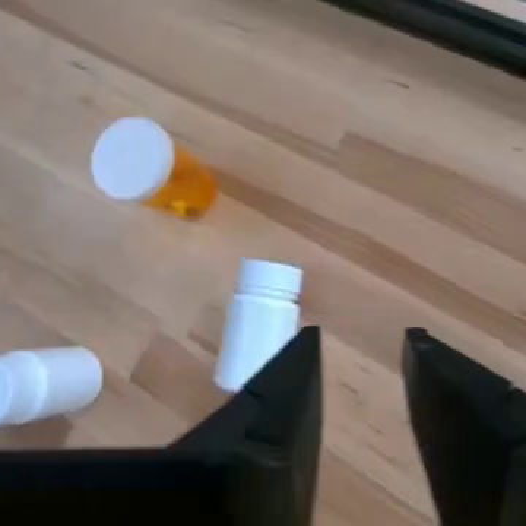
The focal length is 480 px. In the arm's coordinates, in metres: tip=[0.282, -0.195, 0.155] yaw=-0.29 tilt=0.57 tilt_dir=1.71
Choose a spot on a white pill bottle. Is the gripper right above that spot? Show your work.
White pill bottle: pixel (259, 322)
Spot straight below the gripper: (419, 339)
Offset right in the image ~ -0.082 m
Offset up in the image ~ 0.008 m
Image right, in the arm's axes = (cos(yaw), sin(yaw)) = (cos(-0.29), sin(-0.29)) = (0.958, -0.286)
Image up, in the arm's axes = (-sin(yaw), cos(yaw)) = (0.286, 0.958)
Move = offset right * image right + offset up * image up = -0.082 * (0.958, -0.286) + 0.008 * (0.286, 0.958) = (-0.076, 0.031) m
Goal = tip + move = (0.282, -0.195) + (-0.076, 0.031) = (0.206, -0.164) m
Distance to move = sqrt((-0.076)**2 + 0.031**2) = 0.082 m
Lined up (within 0.02 m)? 0.082 >= 0.02, so no
